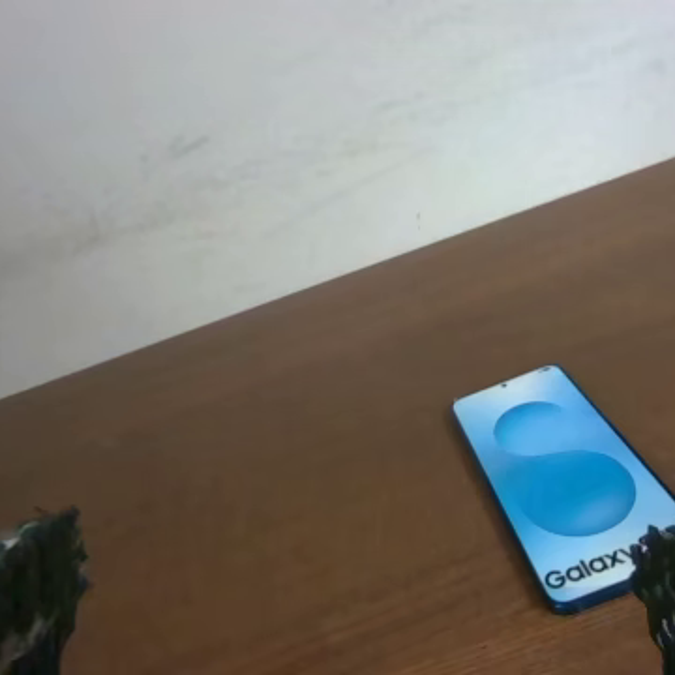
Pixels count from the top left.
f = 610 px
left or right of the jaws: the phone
right

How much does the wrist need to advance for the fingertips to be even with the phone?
~162 millimeters

